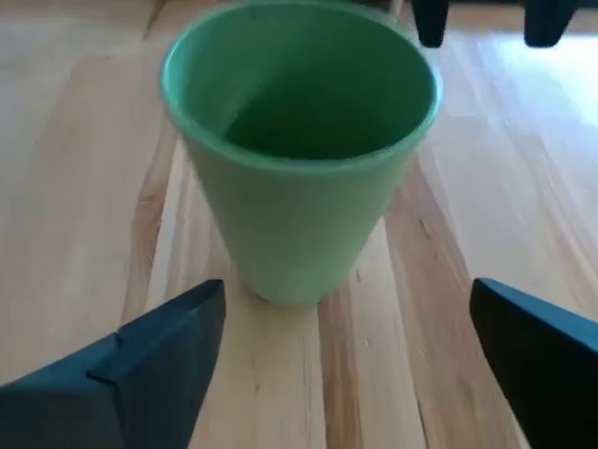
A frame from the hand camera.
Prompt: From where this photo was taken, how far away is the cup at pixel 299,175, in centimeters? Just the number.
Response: 10.6

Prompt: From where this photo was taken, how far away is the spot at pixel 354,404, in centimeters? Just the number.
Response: 18.4

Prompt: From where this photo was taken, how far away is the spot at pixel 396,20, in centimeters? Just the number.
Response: 37.3

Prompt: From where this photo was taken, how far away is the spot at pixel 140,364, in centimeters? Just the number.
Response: 6.5

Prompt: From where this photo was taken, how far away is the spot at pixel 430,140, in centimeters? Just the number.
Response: 28.6

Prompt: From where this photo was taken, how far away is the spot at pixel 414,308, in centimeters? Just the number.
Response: 21.2

